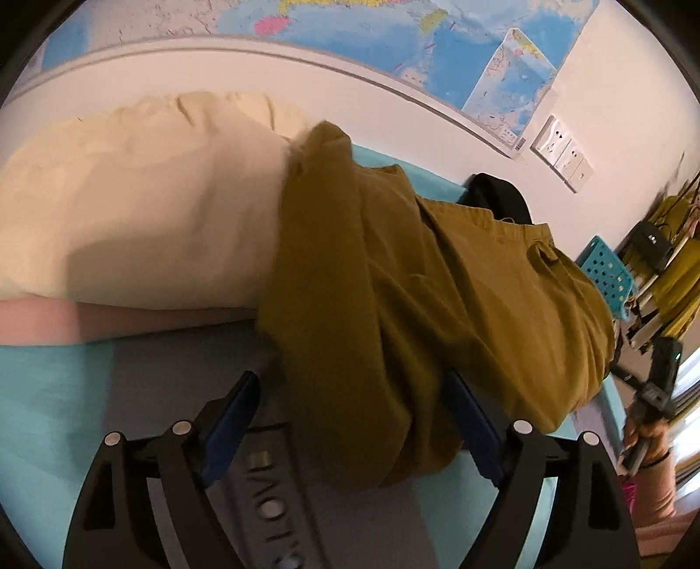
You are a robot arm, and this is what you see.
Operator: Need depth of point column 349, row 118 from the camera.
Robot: That's 292 mm.
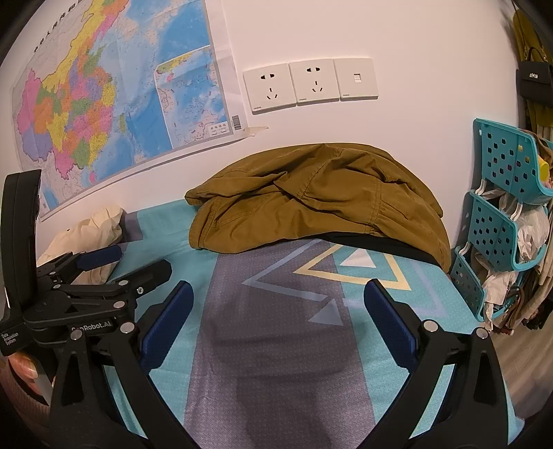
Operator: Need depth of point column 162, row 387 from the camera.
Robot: That's 145 mm.
